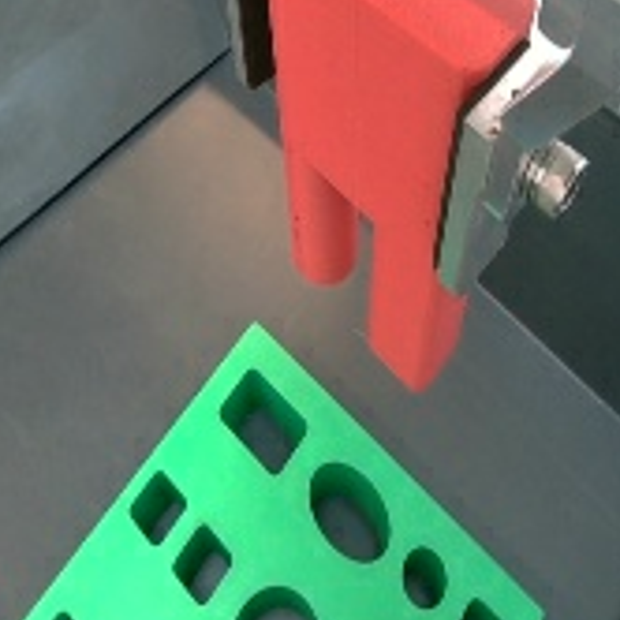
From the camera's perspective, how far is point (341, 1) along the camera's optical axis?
0.376 ft

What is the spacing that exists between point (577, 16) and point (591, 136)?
0.988 ft

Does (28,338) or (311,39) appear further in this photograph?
(28,338)

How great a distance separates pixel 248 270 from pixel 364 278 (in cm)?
9.7

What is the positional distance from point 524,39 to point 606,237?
321 millimetres

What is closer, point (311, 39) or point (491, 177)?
point (491, 177)

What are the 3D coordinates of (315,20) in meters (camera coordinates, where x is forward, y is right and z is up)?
(0.124, 0.001, 0.047)

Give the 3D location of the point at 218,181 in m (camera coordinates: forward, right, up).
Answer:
(0.529, -0.083, 0.088)

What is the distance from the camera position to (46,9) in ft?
1.655

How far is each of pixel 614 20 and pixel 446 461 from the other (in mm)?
368

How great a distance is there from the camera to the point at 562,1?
0.090 meters

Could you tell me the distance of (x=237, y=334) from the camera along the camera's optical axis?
0.470m

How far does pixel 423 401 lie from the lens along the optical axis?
0.447 metres

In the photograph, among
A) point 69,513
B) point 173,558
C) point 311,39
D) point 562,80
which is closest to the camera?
point 562,80

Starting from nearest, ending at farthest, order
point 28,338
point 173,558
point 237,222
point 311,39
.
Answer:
1. point 311,39
2. point 173,558
3. point 28,338
4. point 237,222

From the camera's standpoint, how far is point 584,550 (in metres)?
0.404

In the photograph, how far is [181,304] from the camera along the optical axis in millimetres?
480

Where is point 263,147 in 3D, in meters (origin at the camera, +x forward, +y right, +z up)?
(0.545, -0.043, 0.115)

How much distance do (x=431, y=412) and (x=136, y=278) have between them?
253 millimetres

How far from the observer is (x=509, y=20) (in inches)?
4.04

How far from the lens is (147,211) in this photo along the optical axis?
0.516 m

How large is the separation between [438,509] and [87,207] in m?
0.355

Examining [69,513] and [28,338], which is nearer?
[69,513]
